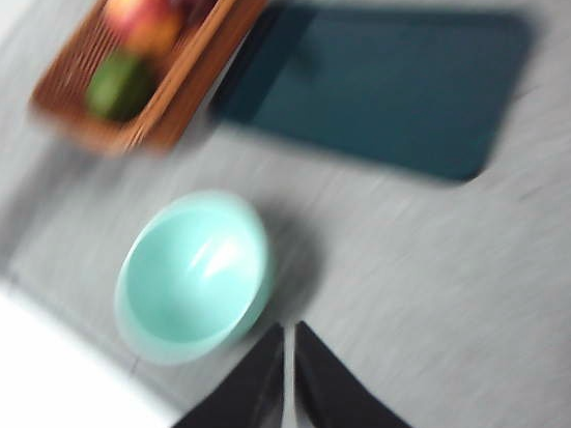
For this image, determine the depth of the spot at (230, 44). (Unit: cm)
around 48.9 cm
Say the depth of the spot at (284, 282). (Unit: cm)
around 36.6 cm
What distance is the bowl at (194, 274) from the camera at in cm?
around 39.3 cm
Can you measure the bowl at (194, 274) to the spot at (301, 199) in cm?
around 11.0 cm
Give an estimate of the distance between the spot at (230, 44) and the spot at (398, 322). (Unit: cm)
around 33.1 cm
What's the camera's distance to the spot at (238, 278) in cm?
around 38.1 cm
